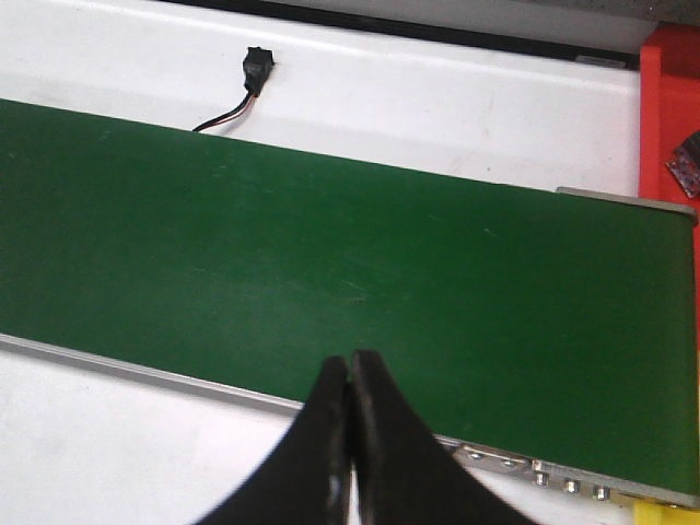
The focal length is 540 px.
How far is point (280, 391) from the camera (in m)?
0.27
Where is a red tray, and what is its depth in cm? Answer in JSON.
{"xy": [672, 49], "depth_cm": 40.7}
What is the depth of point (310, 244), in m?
0.31
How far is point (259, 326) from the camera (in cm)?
28.8
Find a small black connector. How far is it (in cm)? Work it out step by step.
Location: (258, 62)
Endpoints: (248, 90), (263, 49)
Apparent span = √((263 − 248)² + (90 − 49)²) = 44 px
Actual span ≈ 3.7 cm
Depth = focal length × actual span / apparent span = 540 × 3.7 / 44 = 45.4 cm
